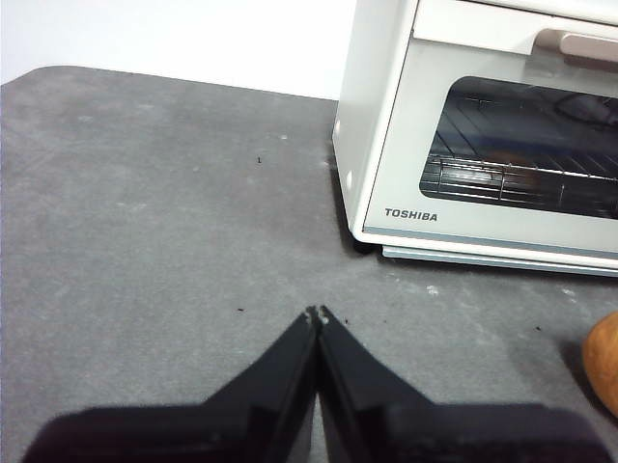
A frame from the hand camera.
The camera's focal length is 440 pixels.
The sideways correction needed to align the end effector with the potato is 172 millimeters right.
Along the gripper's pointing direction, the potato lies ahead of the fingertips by 121 millimeters.
